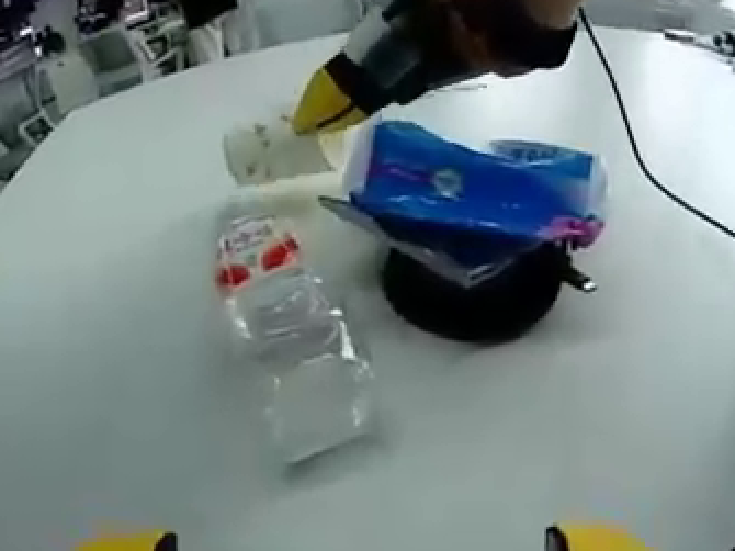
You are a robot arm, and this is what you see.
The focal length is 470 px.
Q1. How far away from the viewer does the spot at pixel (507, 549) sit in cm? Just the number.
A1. 15.0

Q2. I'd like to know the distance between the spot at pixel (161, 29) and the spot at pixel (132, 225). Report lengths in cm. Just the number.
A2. 297.4

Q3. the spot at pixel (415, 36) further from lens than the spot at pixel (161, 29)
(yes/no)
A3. no

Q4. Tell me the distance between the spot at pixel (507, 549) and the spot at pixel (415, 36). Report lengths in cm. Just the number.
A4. 27.4

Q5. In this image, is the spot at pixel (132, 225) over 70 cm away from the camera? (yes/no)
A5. no

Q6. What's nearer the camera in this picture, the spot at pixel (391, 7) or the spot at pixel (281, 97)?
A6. spot at pixel (391, 7)

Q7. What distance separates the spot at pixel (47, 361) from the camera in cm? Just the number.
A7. 25.8

